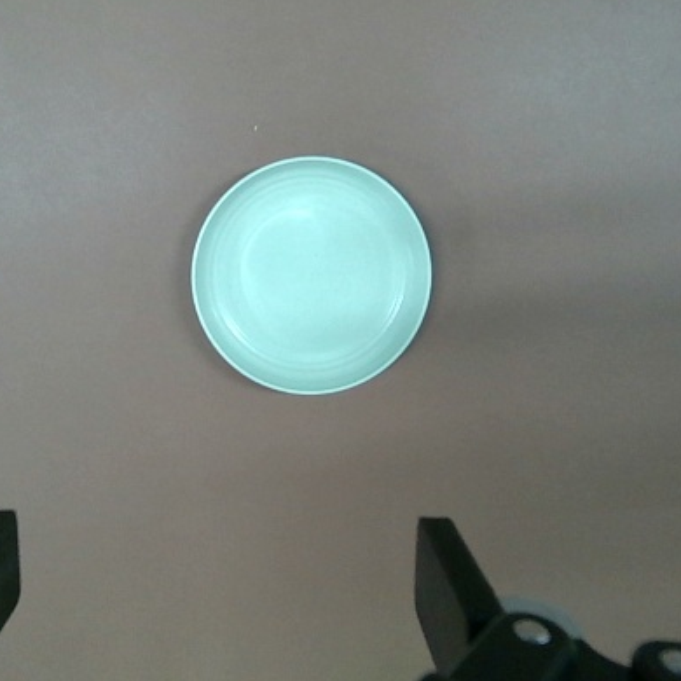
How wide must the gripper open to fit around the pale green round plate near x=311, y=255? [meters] 0.183 m or so.
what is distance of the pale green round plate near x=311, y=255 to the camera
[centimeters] It's about 53.4 cm away.
